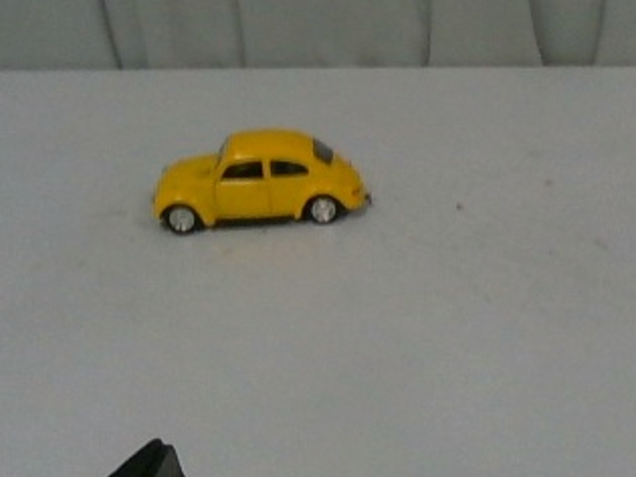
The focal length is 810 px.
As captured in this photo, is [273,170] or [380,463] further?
[273,170]

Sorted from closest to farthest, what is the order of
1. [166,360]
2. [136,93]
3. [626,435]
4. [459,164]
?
[626,435]
[166,360]
[459,164]
[136,93]

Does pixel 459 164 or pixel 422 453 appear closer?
pixel 422 453

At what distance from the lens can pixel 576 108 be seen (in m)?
0.63

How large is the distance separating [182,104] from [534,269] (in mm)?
352

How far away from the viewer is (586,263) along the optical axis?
44.4cm

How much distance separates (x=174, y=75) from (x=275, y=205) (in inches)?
11.85

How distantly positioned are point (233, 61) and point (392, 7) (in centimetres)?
14.4

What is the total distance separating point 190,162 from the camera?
0.49 meters

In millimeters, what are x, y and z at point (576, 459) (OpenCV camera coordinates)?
(108, 93, 324)

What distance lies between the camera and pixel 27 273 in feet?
1.55

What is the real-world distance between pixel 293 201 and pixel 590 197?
19.2 cm

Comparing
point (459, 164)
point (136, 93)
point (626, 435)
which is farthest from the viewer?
point (136, 93)

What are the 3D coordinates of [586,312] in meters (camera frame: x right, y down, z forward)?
(0.142, 0.039, 0.412)

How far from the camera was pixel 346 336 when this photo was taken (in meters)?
0.41

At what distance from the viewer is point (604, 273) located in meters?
0.43

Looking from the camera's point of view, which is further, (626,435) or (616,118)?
(616,118)

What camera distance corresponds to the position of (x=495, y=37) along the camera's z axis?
64.1 centimetres

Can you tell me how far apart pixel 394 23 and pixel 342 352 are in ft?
1.12

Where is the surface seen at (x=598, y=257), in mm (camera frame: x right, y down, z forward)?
(160, 11, 446)

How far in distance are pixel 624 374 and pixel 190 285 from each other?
0.770 ft

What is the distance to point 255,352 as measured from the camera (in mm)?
405

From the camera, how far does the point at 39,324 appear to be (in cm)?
43.8
